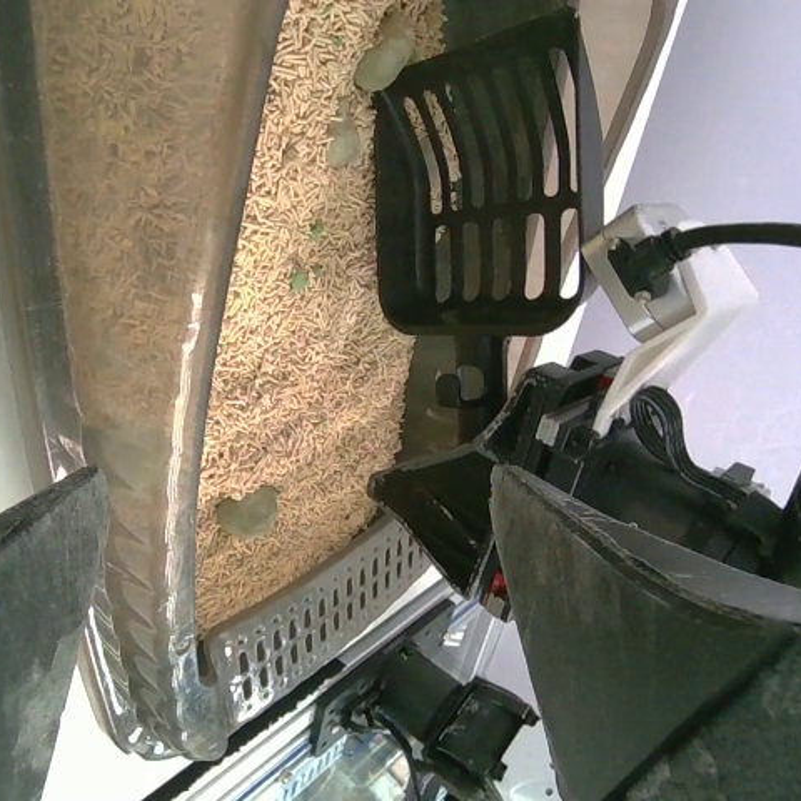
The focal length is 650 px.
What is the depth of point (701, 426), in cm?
66.1
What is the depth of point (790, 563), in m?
0.174
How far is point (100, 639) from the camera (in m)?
0.218
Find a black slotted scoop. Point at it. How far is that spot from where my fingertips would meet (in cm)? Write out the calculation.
Where the fingertips would meet: at (297, 483), depth ≈ 14.9 cm
Black slotted scoop: at (489, 157), depth ≈ 26.2 cm
Ahead = object depth − fingertip depth = 26.2 − 14.9 = 11.3 cm
Right of the fingertips ≈ 7.6 cm
Down from the fingertips ≈ -11.7 cm
Straight-line distance = √(ahead² + right² + down²) = √(11.3² + 7.6² + (-11.7)²) = 18.0 cm
